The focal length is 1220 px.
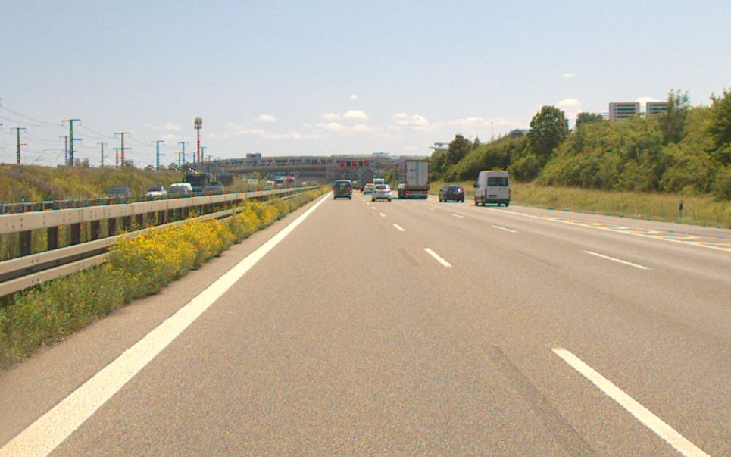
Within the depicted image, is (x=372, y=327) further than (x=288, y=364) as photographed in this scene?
Yes

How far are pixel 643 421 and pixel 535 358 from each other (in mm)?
2730

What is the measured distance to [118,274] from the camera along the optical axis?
47.9ft

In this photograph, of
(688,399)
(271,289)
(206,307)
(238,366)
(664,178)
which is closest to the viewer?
(688,399)

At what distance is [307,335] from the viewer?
1207 cm

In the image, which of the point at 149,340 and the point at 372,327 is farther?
the point at 372,327

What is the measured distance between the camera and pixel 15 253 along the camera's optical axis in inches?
545

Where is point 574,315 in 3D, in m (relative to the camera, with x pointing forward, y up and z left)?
(14.14, -0.96, -2.41)

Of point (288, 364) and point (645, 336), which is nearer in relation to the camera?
point (288, 364)

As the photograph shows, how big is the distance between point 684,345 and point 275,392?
14.8ft

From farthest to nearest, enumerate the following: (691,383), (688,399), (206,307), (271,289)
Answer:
(271,289)
(206,307)
(691,383)
(688,399)

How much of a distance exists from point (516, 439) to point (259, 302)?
8.23 metres

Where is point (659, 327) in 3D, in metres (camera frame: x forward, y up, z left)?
(13.07, -1.01, -3.13)

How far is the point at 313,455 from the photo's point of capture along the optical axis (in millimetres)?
6822

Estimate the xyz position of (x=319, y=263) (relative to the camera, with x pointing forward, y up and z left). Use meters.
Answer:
(22.85, -0.61, 0.87)

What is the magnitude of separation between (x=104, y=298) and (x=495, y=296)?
17.4 feet

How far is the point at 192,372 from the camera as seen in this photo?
384 inches

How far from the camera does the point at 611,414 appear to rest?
8079 millimetres

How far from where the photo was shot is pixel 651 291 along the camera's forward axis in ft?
57.4

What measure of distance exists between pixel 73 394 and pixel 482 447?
10.3 feet

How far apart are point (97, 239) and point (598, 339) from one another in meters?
8.12

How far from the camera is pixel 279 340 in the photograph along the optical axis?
38.4ft

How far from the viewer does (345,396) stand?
28.5 feet
